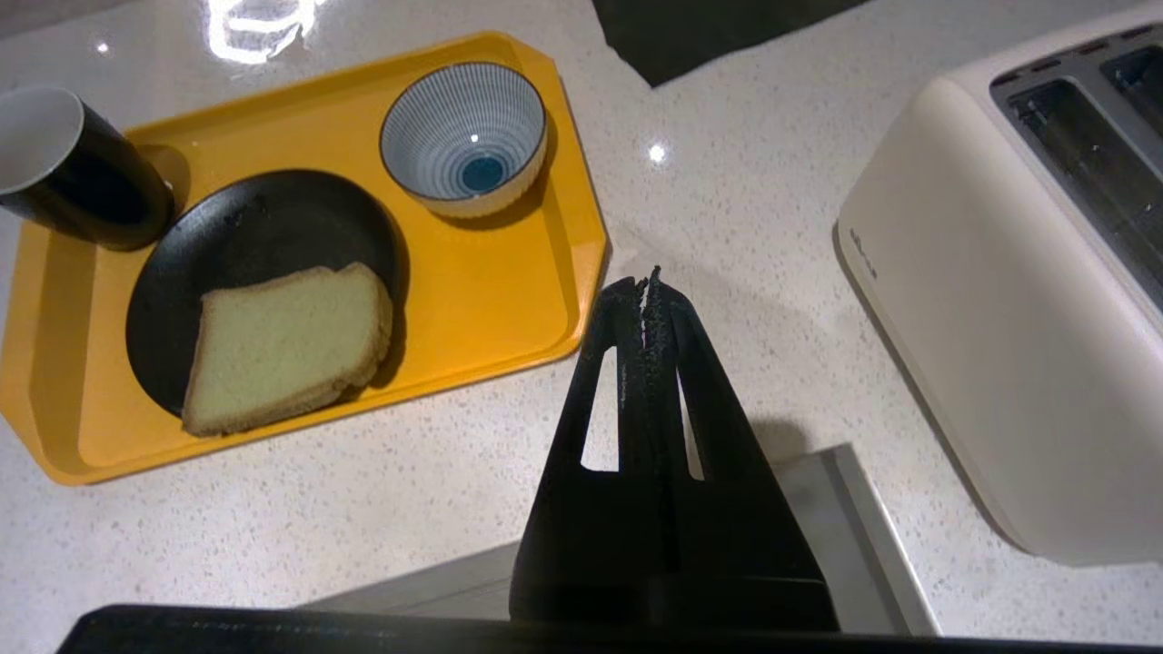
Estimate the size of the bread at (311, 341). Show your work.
True span ≈ 13.3 cm
Endpoints: (192, 368), (392, 323)
Span in pixels = √((392 - 192)² + (368 - 323)²) = 205 px
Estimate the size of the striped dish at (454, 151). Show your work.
True span ≈ 11.3 cm
Endpoints: (413, 196), (524, 77)
Span in pixels = √((524 - 413)² + (196 - 77)²) = 163 px
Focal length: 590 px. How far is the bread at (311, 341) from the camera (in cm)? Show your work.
Depth = focal length · true span / span in pixels = 590 · 13.3 / 205 = 38.3 cm
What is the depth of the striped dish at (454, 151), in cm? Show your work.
Depth = focal length · true span / span in pixels = 590 · 11.3 / 163 = 40.9 cm
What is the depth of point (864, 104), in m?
0.44
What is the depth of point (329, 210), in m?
0.43
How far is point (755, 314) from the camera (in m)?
0.39
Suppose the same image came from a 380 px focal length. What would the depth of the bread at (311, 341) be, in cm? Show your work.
Depth = focal length · true span / span in pixels = 380 · 13.3 / 205 = 24.7 cm
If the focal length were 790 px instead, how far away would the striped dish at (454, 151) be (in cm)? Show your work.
Depth = focal length · true span / span in pixels = 790 · 11.3 / 163 = 54.8 cm
